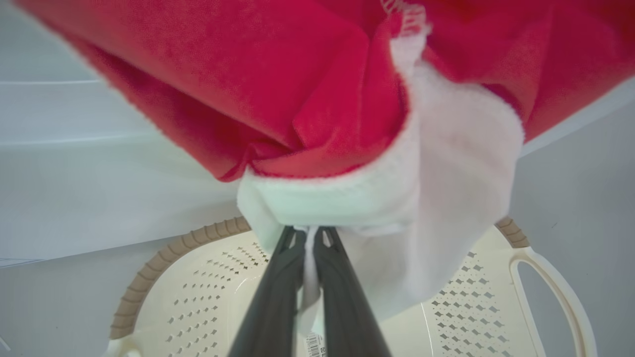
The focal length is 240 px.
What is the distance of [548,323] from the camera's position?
1.194ft

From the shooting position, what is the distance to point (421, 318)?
0.832 feet

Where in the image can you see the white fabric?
(446,164)

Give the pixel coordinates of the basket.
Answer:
(174, 253)

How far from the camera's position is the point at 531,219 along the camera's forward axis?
0.410m

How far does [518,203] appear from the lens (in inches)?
16.36

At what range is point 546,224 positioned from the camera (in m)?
0.413
